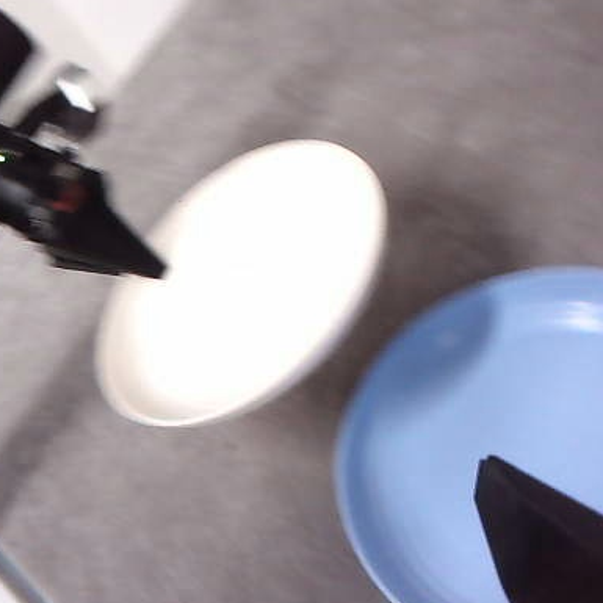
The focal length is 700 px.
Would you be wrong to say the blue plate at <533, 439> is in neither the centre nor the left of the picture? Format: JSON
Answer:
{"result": "no"}
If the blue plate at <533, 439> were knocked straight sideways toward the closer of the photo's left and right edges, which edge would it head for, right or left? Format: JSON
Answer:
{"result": "right"}
